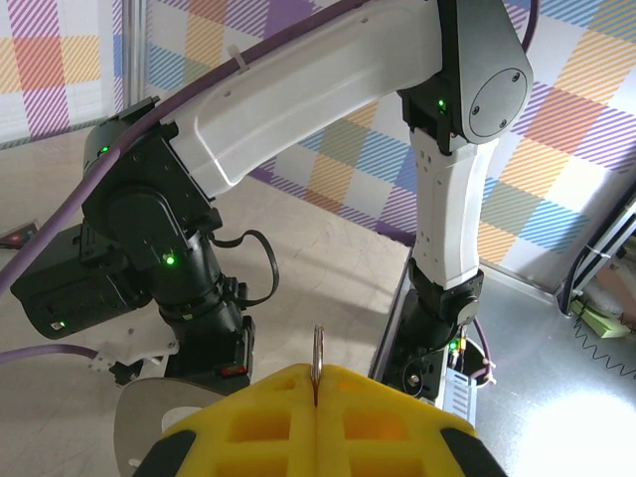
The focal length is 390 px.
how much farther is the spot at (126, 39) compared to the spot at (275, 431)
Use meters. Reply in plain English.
The gap is 0.771 m.
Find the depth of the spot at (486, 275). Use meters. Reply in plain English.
Approximately 0.757 m.
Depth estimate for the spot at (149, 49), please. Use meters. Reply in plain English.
0.871 m or so.
